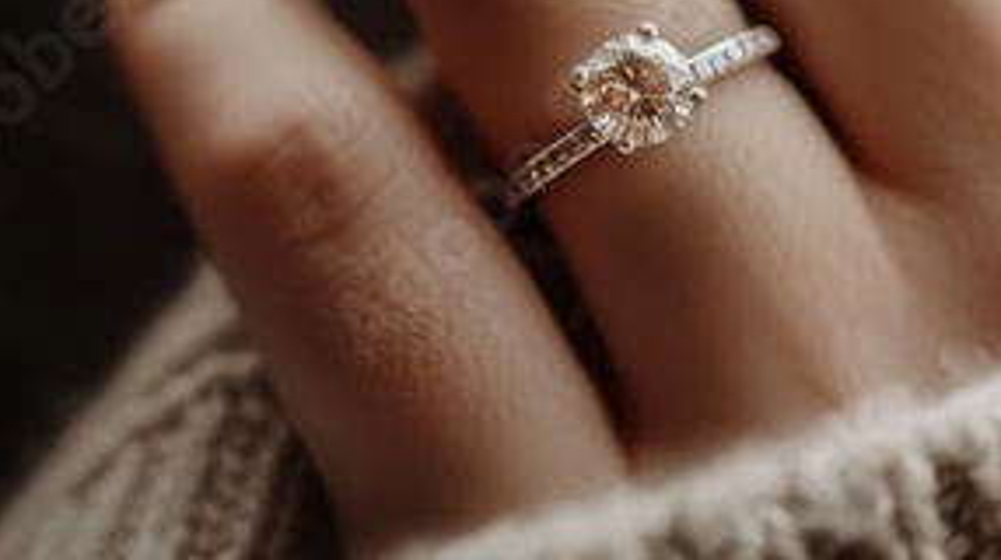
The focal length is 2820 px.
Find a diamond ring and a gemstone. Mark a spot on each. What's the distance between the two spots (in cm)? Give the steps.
Diamond ring: pixel (638, 96), depth ≈ 16.9 cm
Gemstone: pixel (635, 92), depth ≈ 16.9 cm
Gap across the image ≈ 0.0 cm
Depth gap = 16.9 − 16.9 = 0.0 cm
Distance = √(gap across the image² + depth gap²) = √(0.0² + 0.0²) = 0.0 cm
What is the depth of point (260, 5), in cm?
18.3
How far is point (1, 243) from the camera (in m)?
0.211
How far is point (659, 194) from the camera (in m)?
0.172
